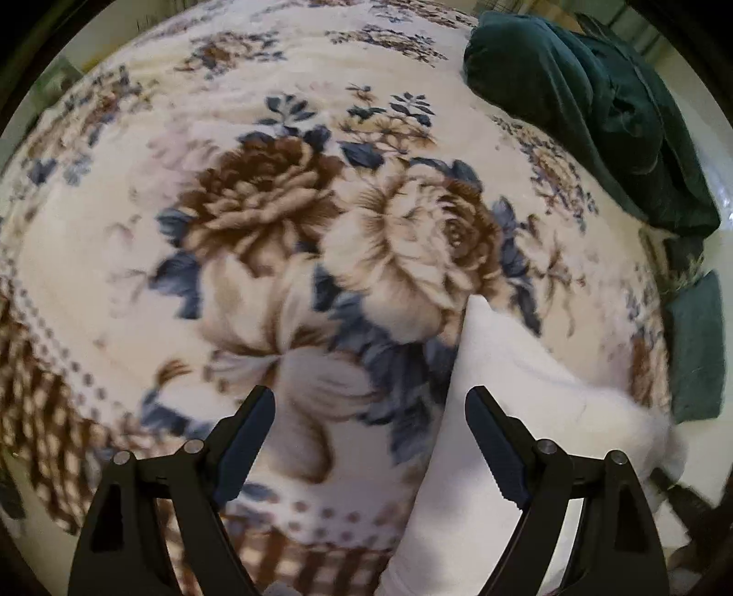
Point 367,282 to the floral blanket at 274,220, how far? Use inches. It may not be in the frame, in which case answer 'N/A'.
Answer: Taking depth into account, point 367,282 and the floral blanket at 274,220 are 3.5 inches apart.
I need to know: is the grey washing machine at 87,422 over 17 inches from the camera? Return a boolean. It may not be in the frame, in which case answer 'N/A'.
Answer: N/A
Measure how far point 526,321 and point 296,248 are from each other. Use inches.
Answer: The distance of point 526,321 from point 296,248 is about 8.3 inches.
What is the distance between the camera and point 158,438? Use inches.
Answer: In camera coordinates, point 158,438 has a depth of 5.5 inches.
